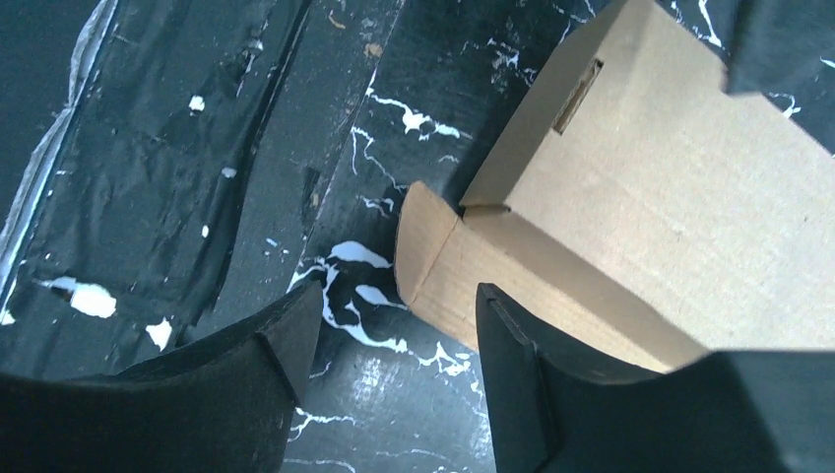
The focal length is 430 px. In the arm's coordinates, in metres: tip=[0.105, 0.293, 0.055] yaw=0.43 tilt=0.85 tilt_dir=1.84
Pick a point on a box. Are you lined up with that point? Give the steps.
Box: pixel (648, 226)
Where the gripper would land if lowered vertically: (381, 277)
Offset right in the image ≈ 0.090 m
Offset up in the image ≈ 0.023 m
Image right, in the arm's axes = (cos(yaw), sin(yaw)) = (cos(0.43), sin(0.43)) = (0.909, 0.417)
Image up, in the arm's axes = (-sin(yaw), cos(yaw)) = (-0.417, 0.909)
Move = offset right * image right + offset up * image up = 0.090 * (0.909, 0.417) + 0.023 * (-0.417, 0.909) = (0.072, 0.058) m
New position = tip + move = (0.105, 0.293) + (0.072, 0.058) = (0.177, 0.351) m
Length of the move = sqrt(0.072^2 + 0.058^2) = 0.092 m
Lined up (within 0.02 m)? 0.092 >= 0.02, so no
